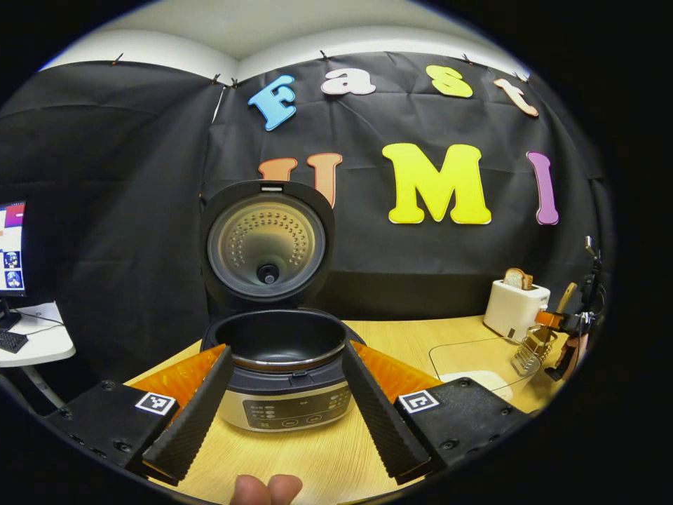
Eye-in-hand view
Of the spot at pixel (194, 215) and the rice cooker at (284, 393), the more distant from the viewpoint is the spot at pixel (194, 215).
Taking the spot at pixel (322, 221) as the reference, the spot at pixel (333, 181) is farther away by 36.5 centimetres.
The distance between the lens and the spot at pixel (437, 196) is 63.2 centimetres.
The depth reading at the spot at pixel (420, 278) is 66.2 centimetres.
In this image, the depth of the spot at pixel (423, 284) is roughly 66.4 centimetres.
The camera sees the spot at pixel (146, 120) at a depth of 50.0 centimetres.
